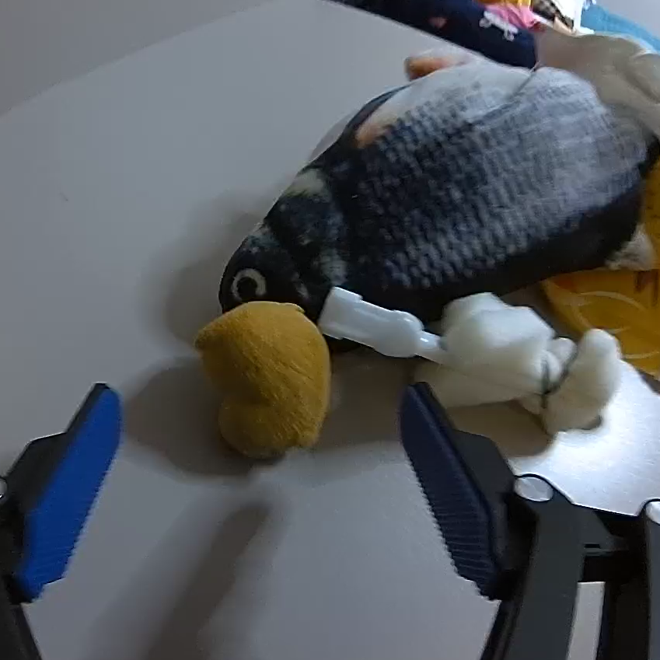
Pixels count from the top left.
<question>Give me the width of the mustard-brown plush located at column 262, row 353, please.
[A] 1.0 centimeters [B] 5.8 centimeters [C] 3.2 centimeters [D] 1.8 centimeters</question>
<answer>C</answer>
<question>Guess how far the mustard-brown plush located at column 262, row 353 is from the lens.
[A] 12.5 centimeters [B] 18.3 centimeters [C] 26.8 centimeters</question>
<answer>A</answer>
